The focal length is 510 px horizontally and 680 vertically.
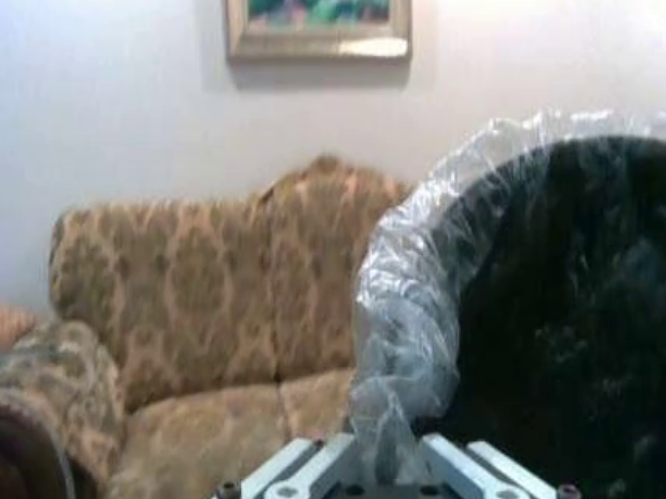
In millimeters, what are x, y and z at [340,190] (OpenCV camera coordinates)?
(28, -174, 1974)

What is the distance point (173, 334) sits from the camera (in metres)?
1.774

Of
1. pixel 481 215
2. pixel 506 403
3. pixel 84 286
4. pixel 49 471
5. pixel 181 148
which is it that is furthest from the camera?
pixel 181 148

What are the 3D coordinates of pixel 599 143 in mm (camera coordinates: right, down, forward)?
(135, -40, 248)

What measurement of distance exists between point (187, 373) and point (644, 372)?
1678 millimetres

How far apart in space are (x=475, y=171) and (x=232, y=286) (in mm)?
1659

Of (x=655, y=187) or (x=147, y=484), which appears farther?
(x=147, y=484)

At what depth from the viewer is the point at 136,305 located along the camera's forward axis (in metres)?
1.760

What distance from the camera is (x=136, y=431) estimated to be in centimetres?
154.9

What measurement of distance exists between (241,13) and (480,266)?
6.661ft

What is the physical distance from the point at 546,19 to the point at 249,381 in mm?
1873

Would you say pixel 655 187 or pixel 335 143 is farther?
pixel 335 143

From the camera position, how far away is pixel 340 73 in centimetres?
220.5

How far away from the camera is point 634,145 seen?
0.246m

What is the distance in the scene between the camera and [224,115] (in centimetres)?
211.3

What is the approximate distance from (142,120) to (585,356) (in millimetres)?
2038

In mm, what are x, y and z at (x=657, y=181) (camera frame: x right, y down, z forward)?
(163, -26, 245)

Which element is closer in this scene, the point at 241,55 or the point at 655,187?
the point at 655,187

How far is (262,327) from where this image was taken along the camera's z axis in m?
1.851

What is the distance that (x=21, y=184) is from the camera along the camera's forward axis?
6.450 ft

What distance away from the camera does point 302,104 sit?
2.180 metres

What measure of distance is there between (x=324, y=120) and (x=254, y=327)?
77.0 centimetres

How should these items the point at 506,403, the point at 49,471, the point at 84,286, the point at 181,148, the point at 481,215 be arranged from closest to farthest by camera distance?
the point at 481,215 → the point at 506,403 → the point at 49,471 → the point at 84,286 → the point at 181,148
